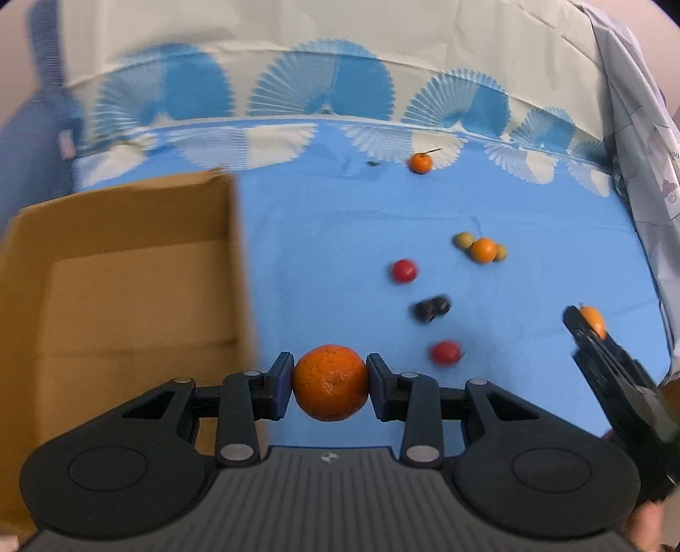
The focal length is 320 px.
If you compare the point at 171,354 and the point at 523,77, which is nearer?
the point at 171,354

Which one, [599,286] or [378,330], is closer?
[378,330]

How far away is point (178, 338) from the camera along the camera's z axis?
0.292m

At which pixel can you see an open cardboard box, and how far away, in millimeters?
[128, 276], 313 millimeters

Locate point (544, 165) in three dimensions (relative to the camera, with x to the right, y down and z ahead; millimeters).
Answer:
(512, -286, 596)

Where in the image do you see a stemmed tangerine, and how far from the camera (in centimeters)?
(421, 162), 48.6 centimeters

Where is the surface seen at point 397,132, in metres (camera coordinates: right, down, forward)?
(0.122, -0.286, 0.538)

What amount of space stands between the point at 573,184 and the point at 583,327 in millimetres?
630

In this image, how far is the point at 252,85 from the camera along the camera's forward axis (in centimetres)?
45.2

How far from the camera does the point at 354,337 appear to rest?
0.350 meters

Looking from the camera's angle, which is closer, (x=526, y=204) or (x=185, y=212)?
(x=185, y=212)

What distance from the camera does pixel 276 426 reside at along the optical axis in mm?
291

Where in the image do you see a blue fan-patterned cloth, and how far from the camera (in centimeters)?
[340,221], 42.8 centimeters

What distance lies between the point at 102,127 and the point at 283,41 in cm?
35.1

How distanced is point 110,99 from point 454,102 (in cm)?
65.9

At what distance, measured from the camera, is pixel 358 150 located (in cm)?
49.9

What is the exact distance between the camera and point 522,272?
1.404 ft

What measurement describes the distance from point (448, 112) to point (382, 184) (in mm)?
275

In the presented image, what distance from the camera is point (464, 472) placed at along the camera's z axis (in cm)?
5.1

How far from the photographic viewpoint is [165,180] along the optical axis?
26.9 cm
